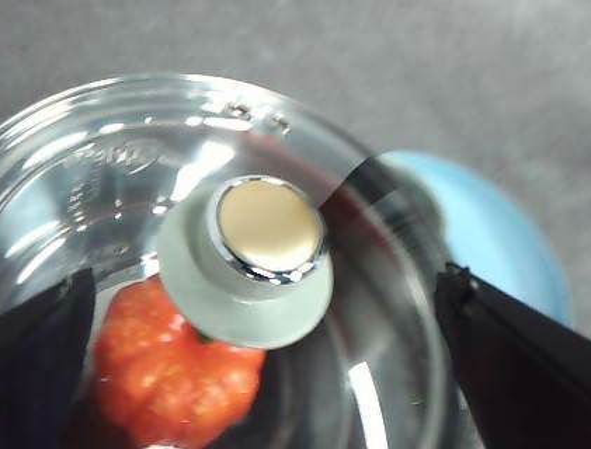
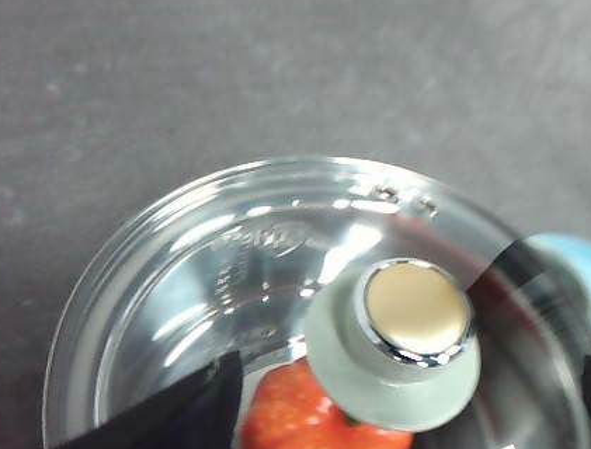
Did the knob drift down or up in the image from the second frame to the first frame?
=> Up
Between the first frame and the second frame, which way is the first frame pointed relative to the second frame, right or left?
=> Right
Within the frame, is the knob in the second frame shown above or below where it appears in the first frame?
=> Below
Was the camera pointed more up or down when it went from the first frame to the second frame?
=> Up
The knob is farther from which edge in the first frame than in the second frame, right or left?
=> Right
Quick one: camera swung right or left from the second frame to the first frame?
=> Right
